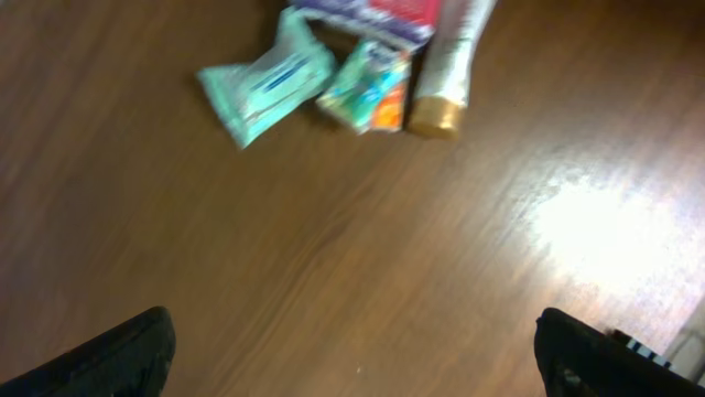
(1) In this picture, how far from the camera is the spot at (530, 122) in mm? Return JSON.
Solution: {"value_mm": 384}
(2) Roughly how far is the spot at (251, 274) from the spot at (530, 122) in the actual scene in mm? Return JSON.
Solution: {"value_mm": 341}
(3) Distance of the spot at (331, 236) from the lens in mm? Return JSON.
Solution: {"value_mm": 383}
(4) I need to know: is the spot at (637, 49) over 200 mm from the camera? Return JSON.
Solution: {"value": true}
